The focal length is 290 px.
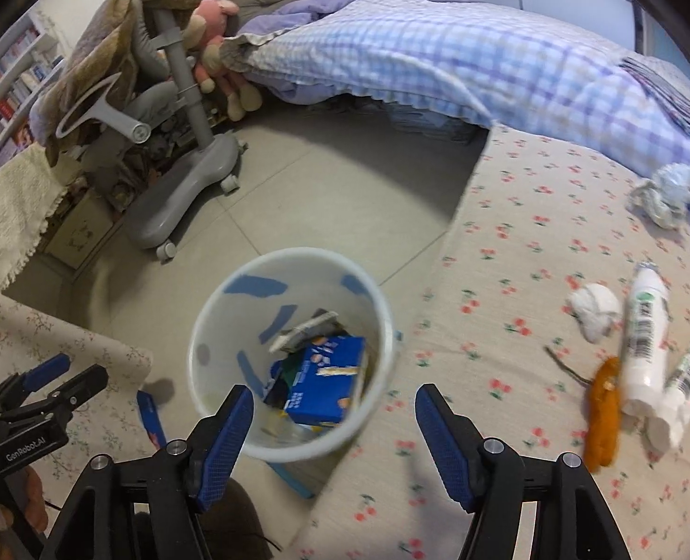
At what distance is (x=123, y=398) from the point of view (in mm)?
449

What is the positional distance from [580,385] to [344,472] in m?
0.165

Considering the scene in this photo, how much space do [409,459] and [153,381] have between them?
71.6 cm

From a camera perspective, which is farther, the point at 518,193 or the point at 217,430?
the point at 518,193

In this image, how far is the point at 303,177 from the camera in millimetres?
856

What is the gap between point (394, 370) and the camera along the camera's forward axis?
0.186 metres

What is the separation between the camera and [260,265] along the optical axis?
27.0 cm

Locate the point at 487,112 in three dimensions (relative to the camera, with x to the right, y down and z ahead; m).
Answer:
(0.239, -0.291, 0.388)

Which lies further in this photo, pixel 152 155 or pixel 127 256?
pixel 152 155

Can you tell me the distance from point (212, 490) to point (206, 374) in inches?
8.01

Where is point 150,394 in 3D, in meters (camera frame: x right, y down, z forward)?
(-0.496, 0.278, 0.575)

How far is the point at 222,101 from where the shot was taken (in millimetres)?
1181

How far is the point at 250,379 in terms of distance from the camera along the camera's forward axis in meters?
0.312

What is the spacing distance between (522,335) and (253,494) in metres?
0.521

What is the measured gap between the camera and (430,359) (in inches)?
7.06

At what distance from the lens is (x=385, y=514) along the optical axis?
0.129 meters

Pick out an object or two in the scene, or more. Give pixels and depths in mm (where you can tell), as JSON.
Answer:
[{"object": "white trash bin", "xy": [220, 309], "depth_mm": 265}, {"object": "white paper wad", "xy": [595, 309]}, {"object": "crumpled wrapper", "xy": [665, 196]}, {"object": "blue biscuit box", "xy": [326, 382], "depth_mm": 257}, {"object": "orange peel", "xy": [604, 417]}]

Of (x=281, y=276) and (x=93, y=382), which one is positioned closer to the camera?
(x=93, y=382)
